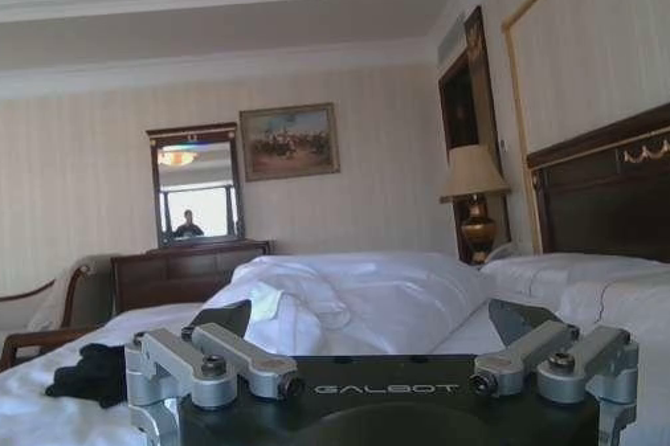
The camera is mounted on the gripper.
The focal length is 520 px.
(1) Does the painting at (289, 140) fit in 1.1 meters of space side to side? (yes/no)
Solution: yes
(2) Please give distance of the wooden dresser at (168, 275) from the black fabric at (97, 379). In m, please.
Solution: 2.94
